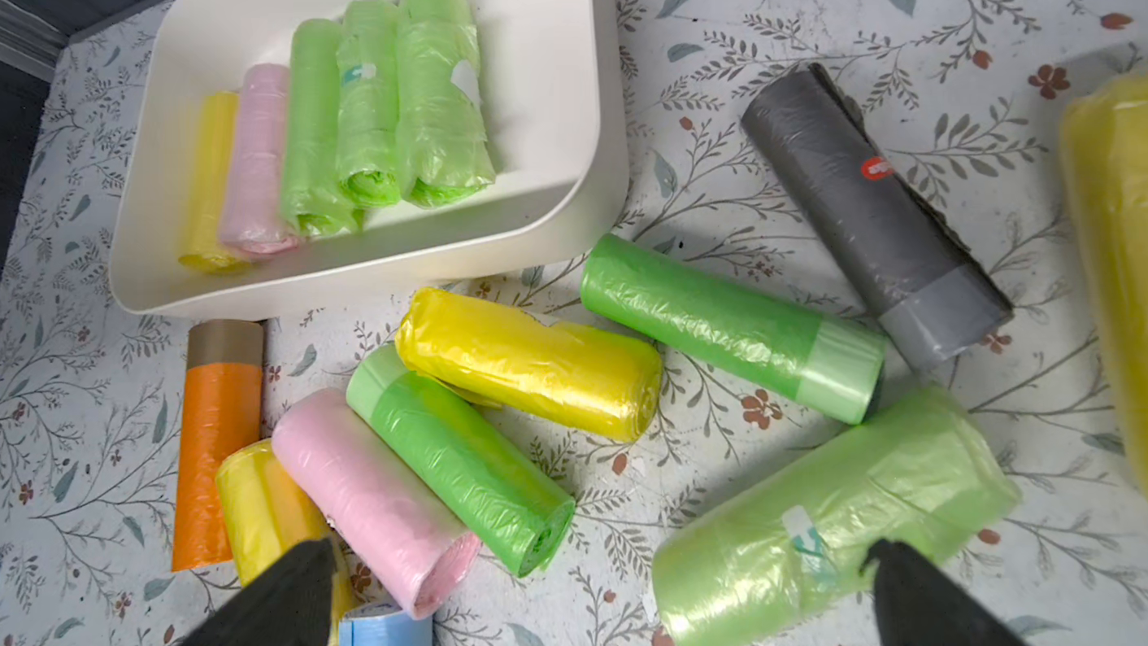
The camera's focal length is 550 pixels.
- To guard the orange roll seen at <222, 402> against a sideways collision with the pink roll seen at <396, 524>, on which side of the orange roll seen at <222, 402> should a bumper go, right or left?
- right
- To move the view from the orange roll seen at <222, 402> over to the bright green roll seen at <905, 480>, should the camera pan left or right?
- right
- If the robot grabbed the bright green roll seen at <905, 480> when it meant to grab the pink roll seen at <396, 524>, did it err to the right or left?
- right
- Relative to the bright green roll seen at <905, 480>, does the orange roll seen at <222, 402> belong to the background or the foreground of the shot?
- the background
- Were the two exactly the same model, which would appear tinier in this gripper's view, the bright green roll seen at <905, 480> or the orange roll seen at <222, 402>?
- the orange roll
